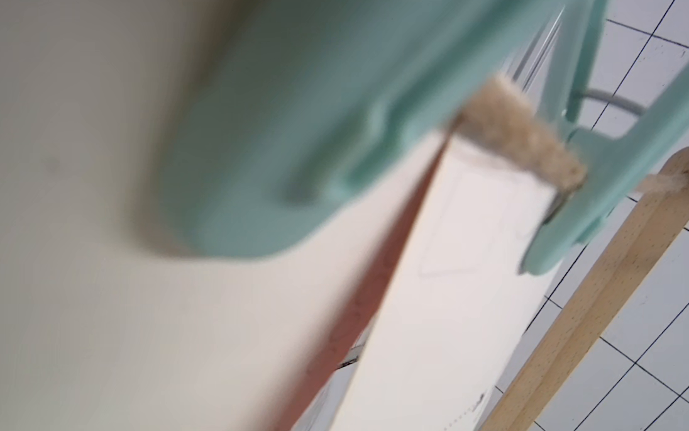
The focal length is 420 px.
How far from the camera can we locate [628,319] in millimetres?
546

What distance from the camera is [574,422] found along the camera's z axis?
0.58 metres

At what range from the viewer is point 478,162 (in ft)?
0.20

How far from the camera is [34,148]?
0.140 feet

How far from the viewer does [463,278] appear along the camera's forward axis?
0.07 metres

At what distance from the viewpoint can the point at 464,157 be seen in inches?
2.37

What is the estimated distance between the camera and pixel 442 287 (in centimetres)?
7.2
